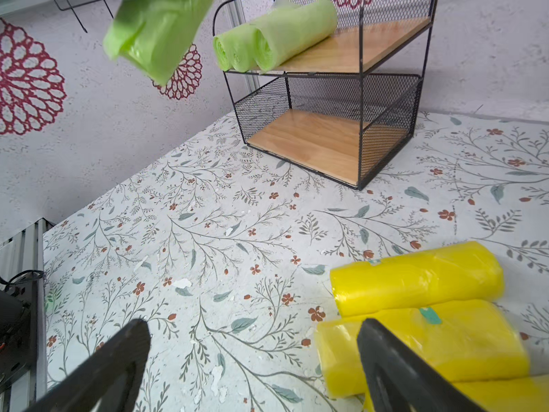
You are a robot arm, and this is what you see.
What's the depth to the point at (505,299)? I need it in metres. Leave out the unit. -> 0.239
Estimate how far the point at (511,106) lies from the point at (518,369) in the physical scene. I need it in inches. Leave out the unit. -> 17.8
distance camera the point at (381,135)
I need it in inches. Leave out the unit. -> 17.1
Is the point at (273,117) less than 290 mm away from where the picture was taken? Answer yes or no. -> no
